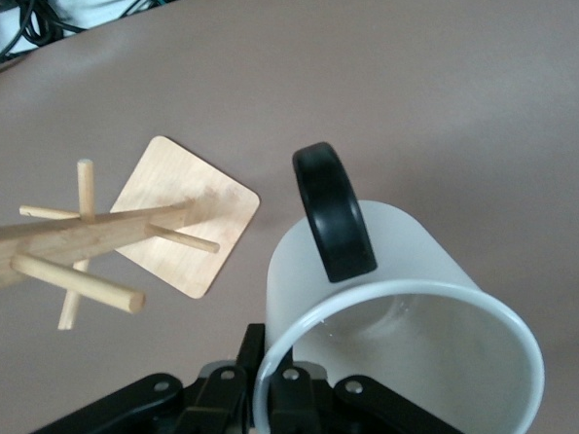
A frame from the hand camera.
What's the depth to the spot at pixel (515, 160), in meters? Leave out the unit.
0.481

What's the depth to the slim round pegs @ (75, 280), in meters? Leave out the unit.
0.176

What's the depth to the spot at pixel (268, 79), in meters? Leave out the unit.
0.482

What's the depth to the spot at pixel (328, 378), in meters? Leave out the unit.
0.189

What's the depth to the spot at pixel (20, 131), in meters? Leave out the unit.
0.496

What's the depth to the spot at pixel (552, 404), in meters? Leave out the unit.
0.501

